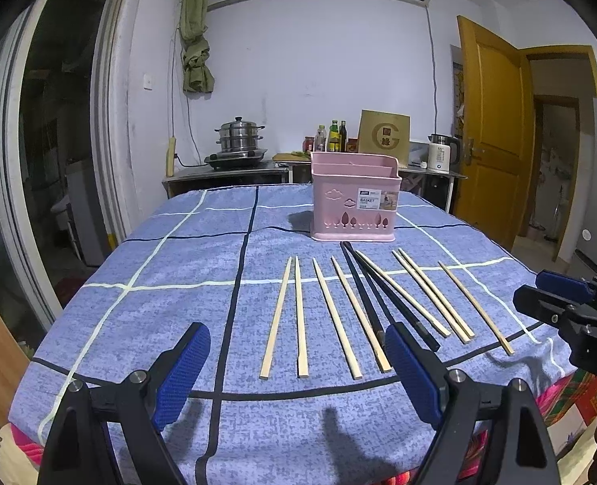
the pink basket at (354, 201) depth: 384 millimeters
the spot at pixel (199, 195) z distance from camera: 696 millimeters
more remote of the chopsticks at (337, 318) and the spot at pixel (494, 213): the spot at pixel (494, 213)
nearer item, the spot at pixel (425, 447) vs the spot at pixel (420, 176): the spot at pixel (425, 447)
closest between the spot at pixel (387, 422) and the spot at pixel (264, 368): the spot at pixel (387, 422)
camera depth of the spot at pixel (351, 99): 1529 millimeters
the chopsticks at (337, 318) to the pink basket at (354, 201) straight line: 211 millimeters
